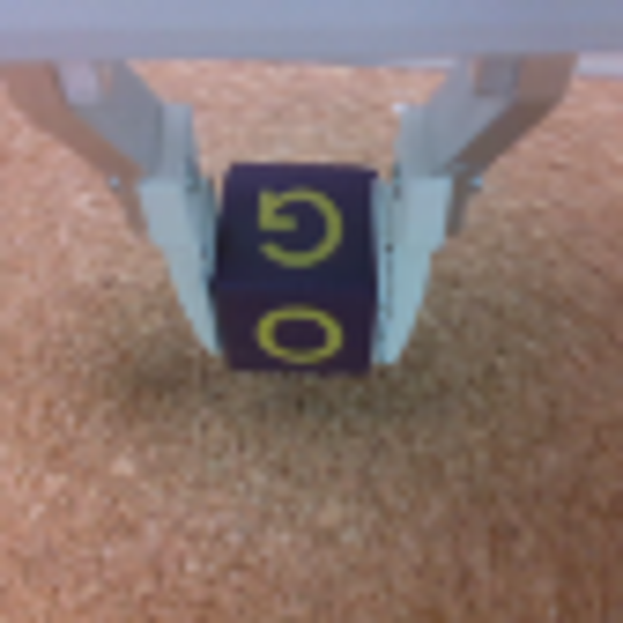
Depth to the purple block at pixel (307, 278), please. 169 millimeters
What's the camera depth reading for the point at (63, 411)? 218 millimeters
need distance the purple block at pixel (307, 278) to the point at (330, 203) 20 millimeters
